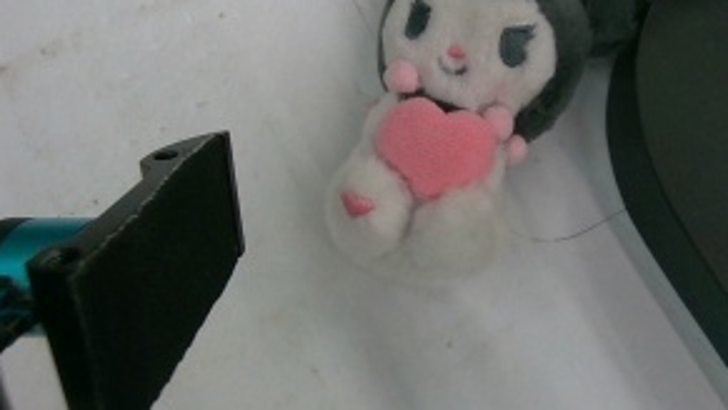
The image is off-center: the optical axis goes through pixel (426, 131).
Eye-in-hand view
### Give the plush toy's coordinates in the camera frame, in mm, with axes x right, y down, z forward.
(22, -35, 145)

### Determine the vector, in mm, from the camera's origin to the pink heart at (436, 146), with components along x right, y down, z forward.
(2, 4, 132)

